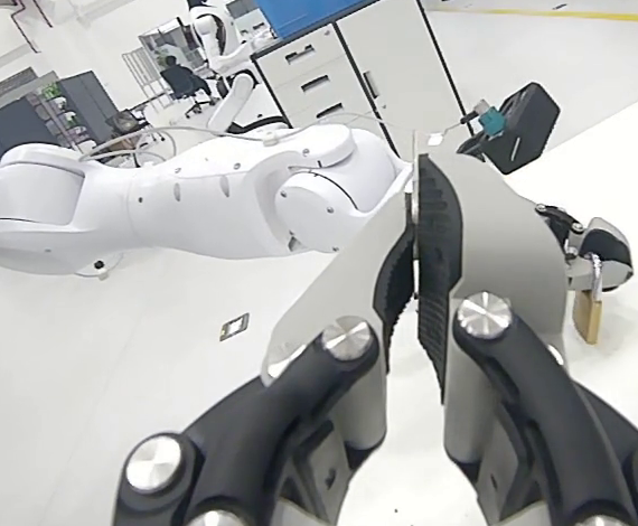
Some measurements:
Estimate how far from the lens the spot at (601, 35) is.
3.212 metres
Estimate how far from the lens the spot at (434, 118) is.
2.418 metres
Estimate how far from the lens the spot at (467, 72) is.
4.027 metres
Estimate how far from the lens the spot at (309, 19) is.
2.307 metres
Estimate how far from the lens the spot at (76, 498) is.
1.930 metres
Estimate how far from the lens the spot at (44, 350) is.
3.260 metres
